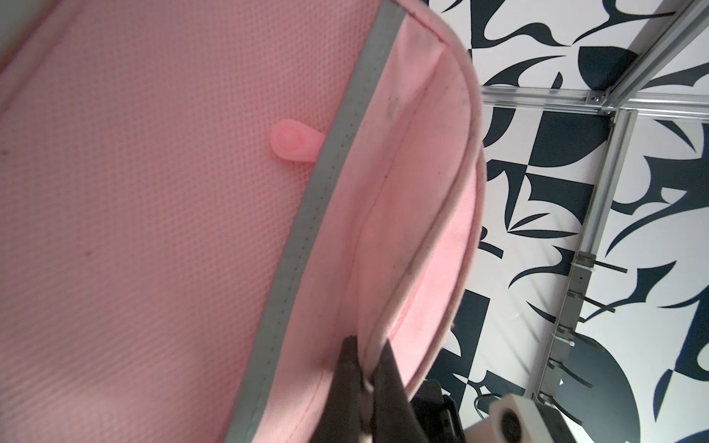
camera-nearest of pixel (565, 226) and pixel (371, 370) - Pixel (371, 370).
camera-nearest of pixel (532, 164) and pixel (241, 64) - Pixel (241, 64).
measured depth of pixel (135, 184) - 2.8 inches.
